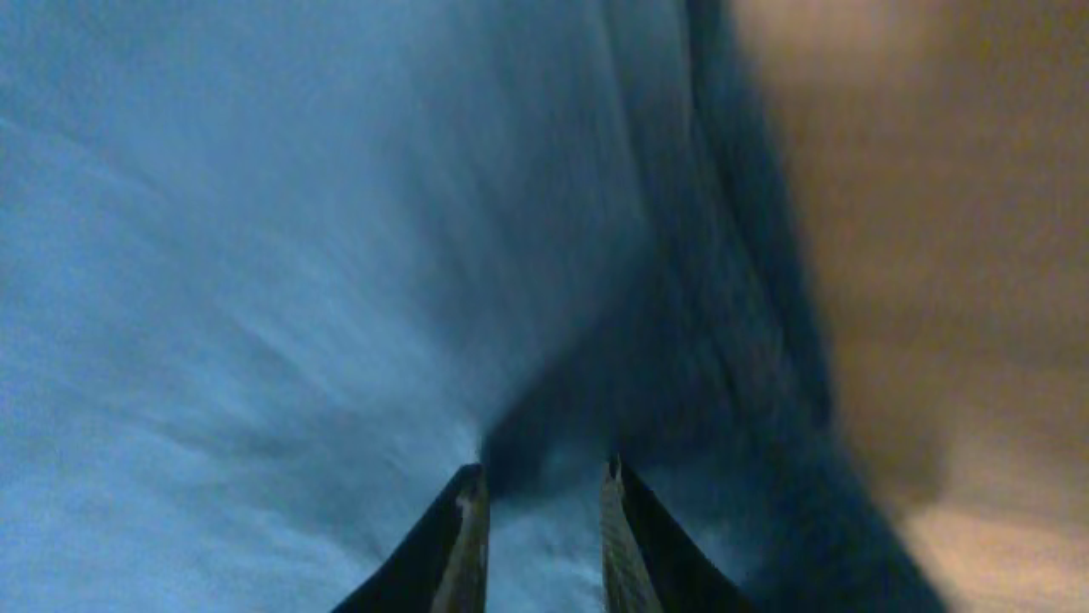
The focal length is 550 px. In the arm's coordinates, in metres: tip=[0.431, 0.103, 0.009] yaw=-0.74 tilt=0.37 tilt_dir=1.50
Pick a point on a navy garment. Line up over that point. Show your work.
Navy garment: at (399, 244)
Where the gripper would land: (558, 467)
Gap right in the picture ≈ -0.033 m
Gap up in the picture ≈ 0.044 m
Picture right, in the arm's axes = (cos(yaw), sin(yaw)) = (cos(-0.74), sin(-0.74)) = (0.738, -0.674)
Picture up, in the arm's axes = (-sin(yaw), cos(yaw)) = (0.674, 0.738)
Move = gap right × picture right + gap up × picture up = -0.033 × (0.738, -0.674) + 0.044 × (0.674, 0.738) = (0.005, 0.055) m
New position = tip + move = (0.431, 0.103) + (0.005, 0.055) = (0.436, 0.158) m
Length of the move = √(0.005² + 0.055²) = 0.055 m
Lined up already (within 0.02 m)? 0.055 ≥ 0.02, so no
